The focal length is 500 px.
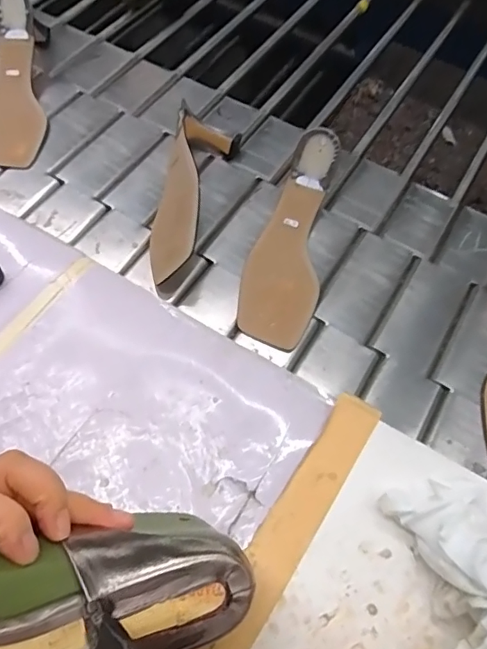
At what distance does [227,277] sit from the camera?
0.49 metres

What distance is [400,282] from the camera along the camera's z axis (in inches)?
19.96

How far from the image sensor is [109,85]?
0.62 m

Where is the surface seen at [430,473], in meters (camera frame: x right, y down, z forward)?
(0.135, 0.107, 0.357)

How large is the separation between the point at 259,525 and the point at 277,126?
0.46 meters

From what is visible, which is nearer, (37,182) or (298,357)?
(298,357)

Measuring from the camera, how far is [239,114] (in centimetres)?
60.6

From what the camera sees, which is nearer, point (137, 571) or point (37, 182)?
point (137, 571)

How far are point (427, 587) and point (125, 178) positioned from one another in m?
0.47

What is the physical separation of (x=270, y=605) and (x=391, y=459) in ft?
0.43

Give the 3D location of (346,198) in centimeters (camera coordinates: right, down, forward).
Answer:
(11.6, -14.2, 55.9)

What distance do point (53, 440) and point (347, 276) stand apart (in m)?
0.31

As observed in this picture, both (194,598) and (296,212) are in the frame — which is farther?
(296,212)

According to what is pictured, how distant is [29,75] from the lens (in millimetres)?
589

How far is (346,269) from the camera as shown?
50.9cm

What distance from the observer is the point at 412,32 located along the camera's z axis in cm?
80.8

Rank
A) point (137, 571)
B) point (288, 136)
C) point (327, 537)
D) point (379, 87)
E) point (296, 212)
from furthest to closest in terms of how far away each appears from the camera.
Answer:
1. point (379, 87)
2. point (288, 136)
3. point (296, 212)
4. point (327, 537)
5. point (137, 571)

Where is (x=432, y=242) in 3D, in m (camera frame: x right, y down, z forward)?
(0.203, -0.087, 0.532)

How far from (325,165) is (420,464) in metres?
0.30

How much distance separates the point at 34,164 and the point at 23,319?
226mm

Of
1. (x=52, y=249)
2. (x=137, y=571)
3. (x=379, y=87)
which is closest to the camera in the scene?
(x=137, y=571)

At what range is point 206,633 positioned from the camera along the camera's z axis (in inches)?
10.14

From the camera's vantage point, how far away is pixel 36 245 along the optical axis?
0.45 m
